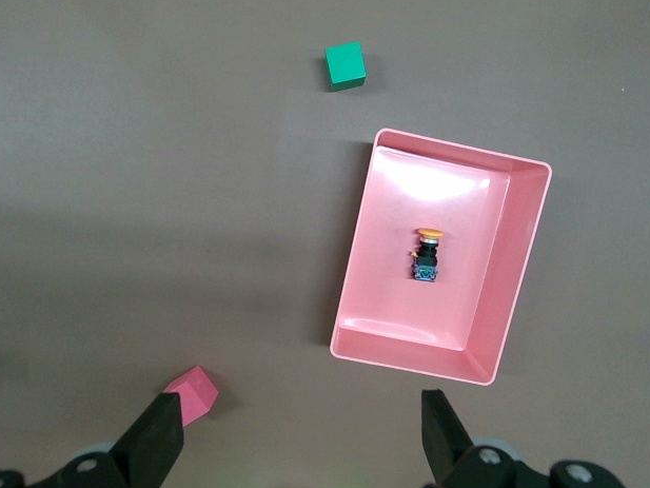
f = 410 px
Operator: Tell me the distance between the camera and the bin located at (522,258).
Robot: 57.1 cm
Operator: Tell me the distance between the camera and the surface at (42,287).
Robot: 67.5 cm
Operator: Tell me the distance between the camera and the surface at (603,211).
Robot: 64.2 cm
